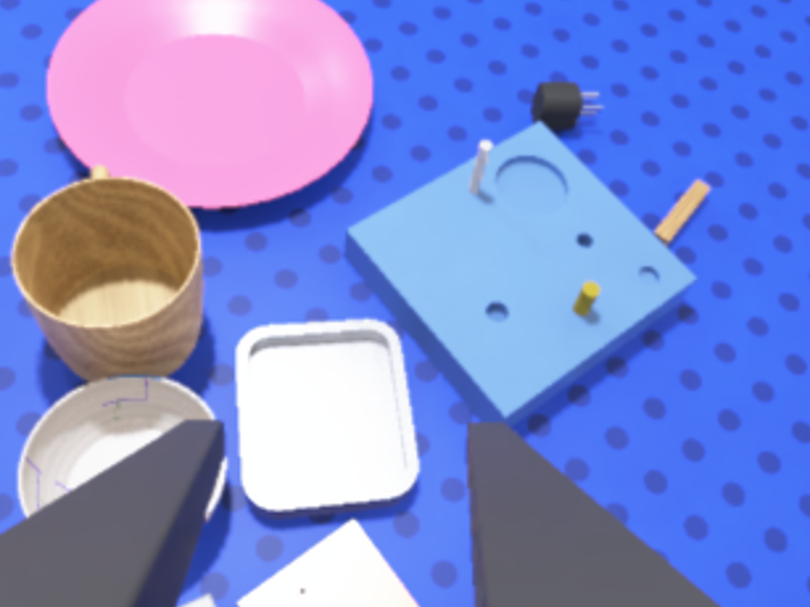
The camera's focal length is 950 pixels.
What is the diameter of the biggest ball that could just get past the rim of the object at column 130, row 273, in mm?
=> 92 millimeters
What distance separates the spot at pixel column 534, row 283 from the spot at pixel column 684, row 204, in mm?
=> 147 millimeters
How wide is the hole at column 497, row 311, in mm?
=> 14 millimeters
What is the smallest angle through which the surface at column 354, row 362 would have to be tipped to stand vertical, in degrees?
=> 90°
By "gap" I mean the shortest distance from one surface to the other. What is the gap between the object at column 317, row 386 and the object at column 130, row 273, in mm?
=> 26 millimeters
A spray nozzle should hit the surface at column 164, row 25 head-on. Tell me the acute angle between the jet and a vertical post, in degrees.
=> 22°
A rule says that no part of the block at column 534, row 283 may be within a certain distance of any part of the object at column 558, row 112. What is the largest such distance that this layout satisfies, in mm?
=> 14 millimeters
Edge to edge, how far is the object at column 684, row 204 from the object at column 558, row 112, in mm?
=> 84 millimeters
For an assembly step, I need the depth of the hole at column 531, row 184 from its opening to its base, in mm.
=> 7 millimeters
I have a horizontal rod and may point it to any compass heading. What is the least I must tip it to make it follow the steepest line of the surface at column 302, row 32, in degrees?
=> 25°
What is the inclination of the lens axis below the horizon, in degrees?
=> 60°
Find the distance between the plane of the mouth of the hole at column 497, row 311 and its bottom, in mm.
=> 9 millimeters
